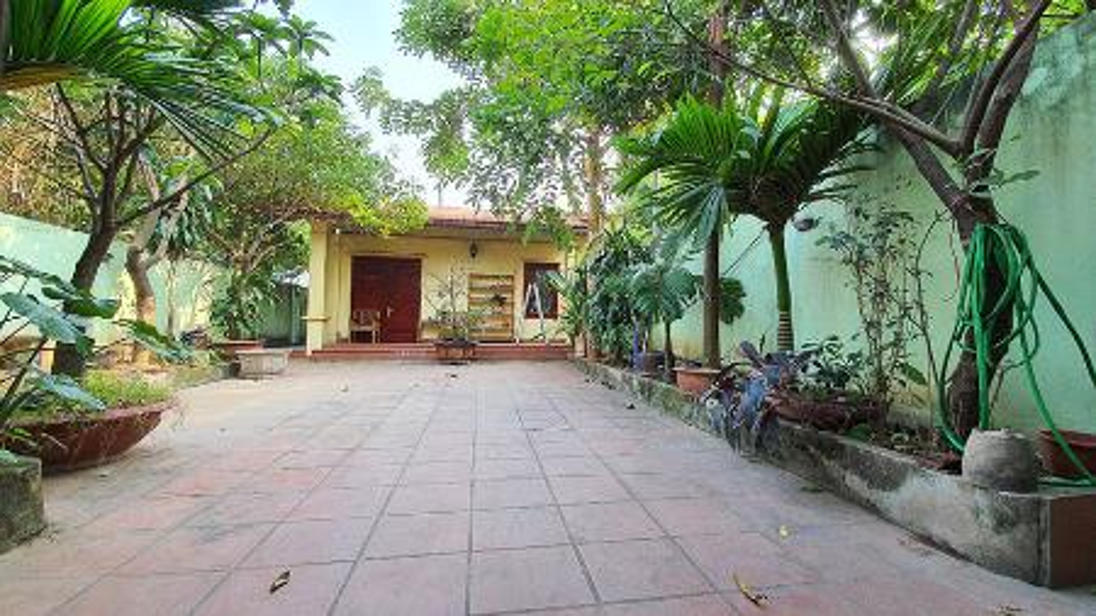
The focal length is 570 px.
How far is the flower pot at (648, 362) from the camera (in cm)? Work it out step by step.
Edges: (631, 362), (664, 362)
Real span ≈ 37.3 cm
Span in the image = 664 − 631 = 33 px
Depth = focal length × real span / span in the image = 570 × 37.3 / 33 = 644.3 cm
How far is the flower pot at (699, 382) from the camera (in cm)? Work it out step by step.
Edges: (674, 371), (718, 371)
Real span ≈ 35.5 cm
Span in the image = 718 − 674 = 44 px
Depth = focal length × real span / span in the image = 570 × 35.5 / 44 = 459.9 cm
